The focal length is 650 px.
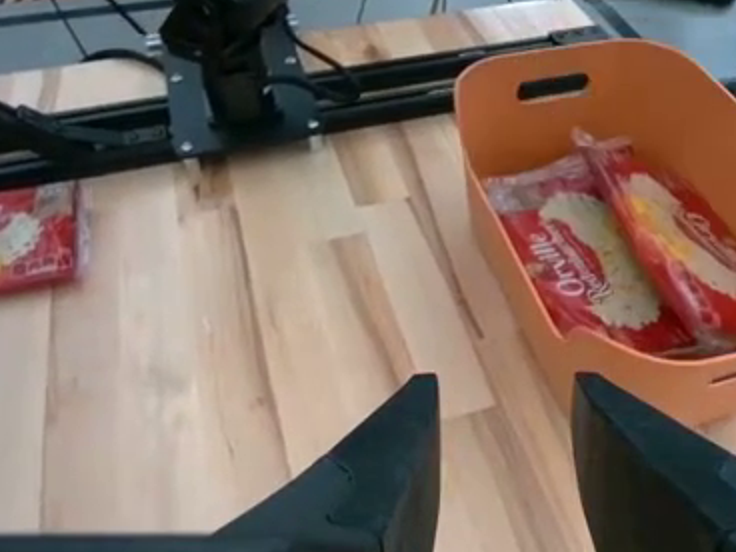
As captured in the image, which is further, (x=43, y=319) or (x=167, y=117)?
(x=167, y=117)

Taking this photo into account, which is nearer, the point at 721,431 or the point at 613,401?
the point at 613,401

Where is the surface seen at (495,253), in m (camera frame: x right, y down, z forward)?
(0.091, -0.016, 0.454)

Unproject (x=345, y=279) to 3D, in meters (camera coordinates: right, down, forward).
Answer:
(-0.016, 0.002, 0.488)

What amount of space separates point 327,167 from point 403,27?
24.7 cm

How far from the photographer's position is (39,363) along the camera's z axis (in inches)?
17.83

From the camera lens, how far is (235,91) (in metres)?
0.55

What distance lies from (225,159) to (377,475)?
21.50 inches

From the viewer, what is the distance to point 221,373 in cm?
43.9

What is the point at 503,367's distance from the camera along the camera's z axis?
16.83 inches

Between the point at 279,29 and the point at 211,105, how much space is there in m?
0.13

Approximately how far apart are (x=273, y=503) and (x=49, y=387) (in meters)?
0.42

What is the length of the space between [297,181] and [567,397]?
29.8 cm

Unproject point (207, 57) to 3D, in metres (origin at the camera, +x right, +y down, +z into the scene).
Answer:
(-0.123, -0.170, 0.524)

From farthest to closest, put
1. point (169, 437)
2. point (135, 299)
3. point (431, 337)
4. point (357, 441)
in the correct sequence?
point (135, 299)
point (431, 337)
point (169, 437)
point (357, 441)

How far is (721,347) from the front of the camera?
0.34 metres

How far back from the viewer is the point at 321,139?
0.59 meters

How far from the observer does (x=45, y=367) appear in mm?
450

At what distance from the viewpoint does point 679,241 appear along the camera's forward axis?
0.39m

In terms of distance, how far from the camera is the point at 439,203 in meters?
0.54

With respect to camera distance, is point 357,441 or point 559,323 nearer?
point 357,441

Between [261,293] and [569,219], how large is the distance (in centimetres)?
22.5

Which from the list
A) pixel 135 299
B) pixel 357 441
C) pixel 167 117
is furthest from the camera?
pixel 167 117
